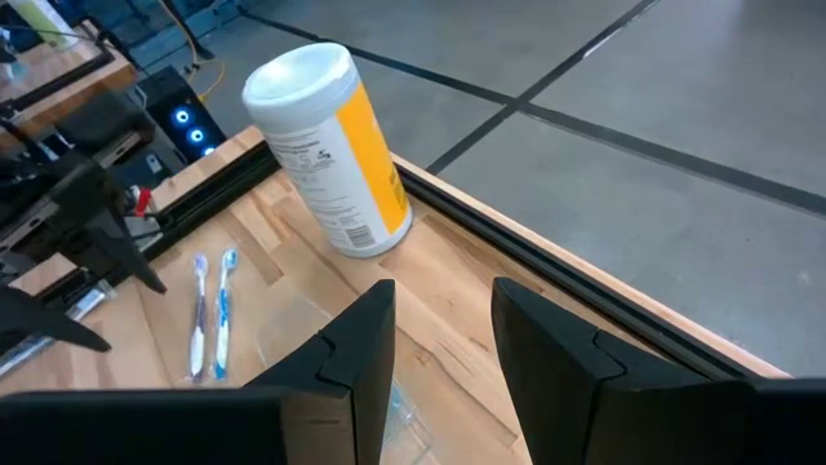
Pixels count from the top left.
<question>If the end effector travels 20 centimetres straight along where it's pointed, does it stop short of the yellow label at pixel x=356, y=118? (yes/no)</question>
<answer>yes</answer>
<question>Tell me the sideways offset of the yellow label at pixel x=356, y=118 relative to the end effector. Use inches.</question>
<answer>2.4 inches left</answer>
